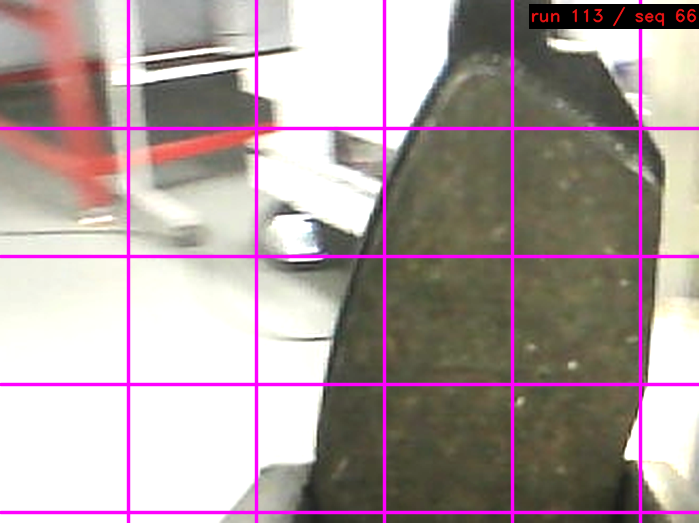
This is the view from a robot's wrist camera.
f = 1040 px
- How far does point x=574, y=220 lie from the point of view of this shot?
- About 11cm.
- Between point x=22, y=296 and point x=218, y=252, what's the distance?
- Straight line: 51cm.
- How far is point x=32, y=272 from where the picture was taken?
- Close to 282cm.
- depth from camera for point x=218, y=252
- Maybe 292cm.
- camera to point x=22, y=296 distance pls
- 269cm.
